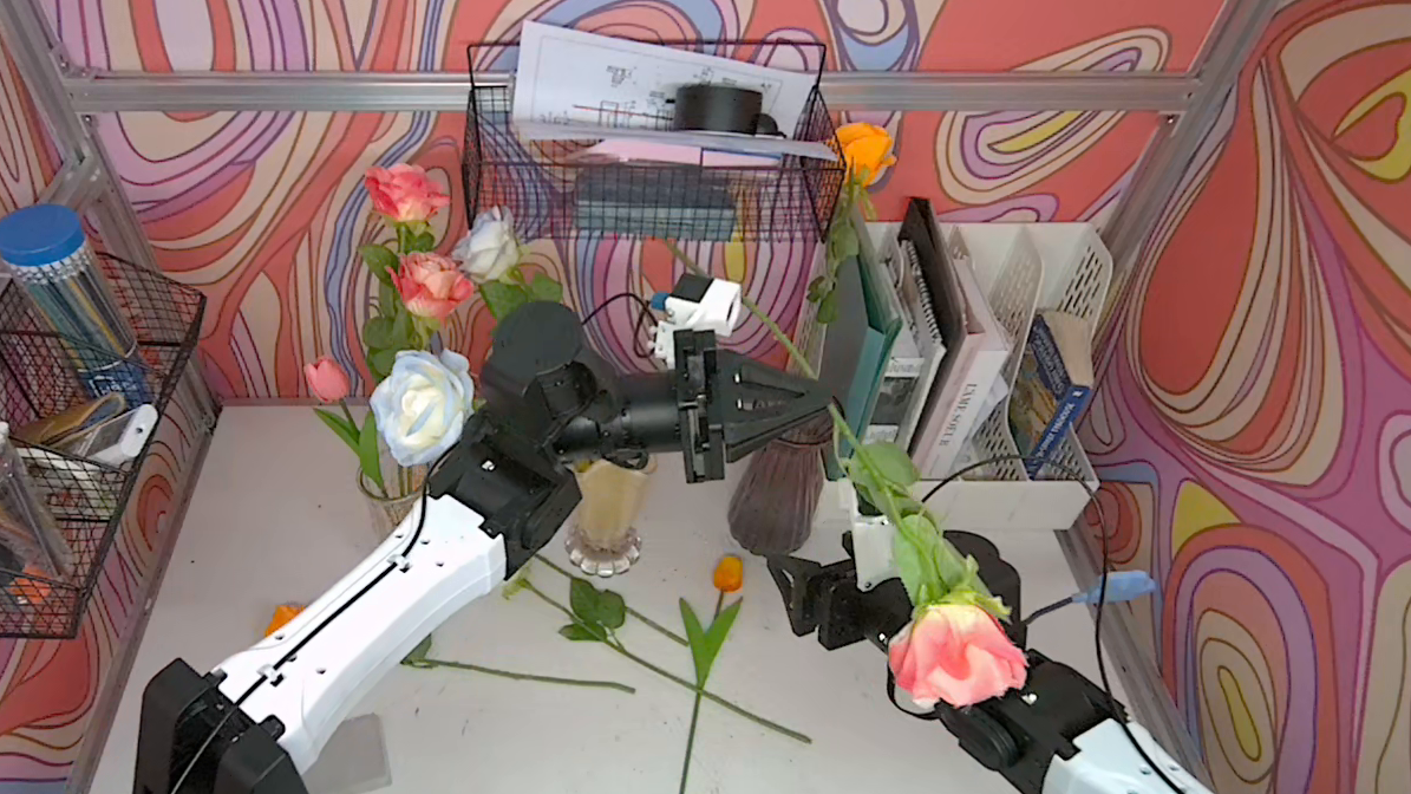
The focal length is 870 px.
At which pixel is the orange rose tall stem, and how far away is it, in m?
(867, 154), 0.876 m
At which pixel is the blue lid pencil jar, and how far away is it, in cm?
(45, 246), 71.5 cm
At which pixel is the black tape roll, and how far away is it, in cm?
(732, 110), 83.7 cm
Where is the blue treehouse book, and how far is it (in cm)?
(1046, 405), 102.7 cm
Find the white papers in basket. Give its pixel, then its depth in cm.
(570, 85), 87.7 cm
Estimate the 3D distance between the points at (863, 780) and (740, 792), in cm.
12.9
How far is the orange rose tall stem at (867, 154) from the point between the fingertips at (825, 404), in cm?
42.2
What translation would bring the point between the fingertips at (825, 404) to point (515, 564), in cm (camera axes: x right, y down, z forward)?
-20.9, 10.7, -1.3
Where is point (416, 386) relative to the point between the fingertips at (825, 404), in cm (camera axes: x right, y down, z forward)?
-28.3, -1.6, 3.4
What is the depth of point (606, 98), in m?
0.88
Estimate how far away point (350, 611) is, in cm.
49.5
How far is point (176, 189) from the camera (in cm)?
100.9
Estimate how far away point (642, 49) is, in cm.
85.9
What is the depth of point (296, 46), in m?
0.90
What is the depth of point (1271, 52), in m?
0.84
